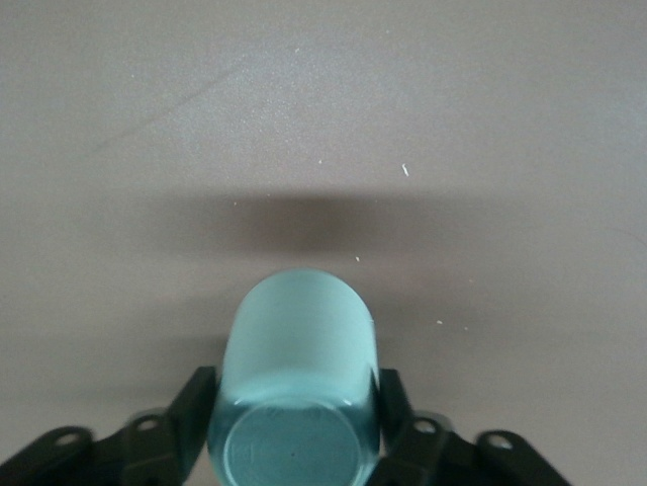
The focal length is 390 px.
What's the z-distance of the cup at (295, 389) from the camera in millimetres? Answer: around 119 mm
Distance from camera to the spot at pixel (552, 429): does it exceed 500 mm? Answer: no
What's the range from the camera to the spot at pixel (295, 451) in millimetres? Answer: around 121 mm
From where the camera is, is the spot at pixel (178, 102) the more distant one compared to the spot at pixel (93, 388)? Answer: no
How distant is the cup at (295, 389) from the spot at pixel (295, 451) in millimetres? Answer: around 20 mm
